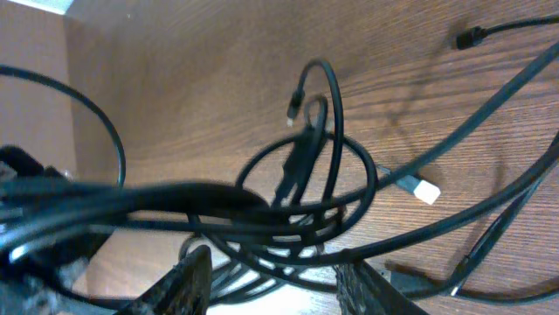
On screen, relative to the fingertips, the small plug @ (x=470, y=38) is higher.
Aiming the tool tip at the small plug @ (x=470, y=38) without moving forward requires 126 mm to the right and 65 mm up.
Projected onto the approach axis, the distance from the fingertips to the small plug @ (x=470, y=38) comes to 128 mm.
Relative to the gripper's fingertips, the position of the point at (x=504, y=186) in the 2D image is higher.
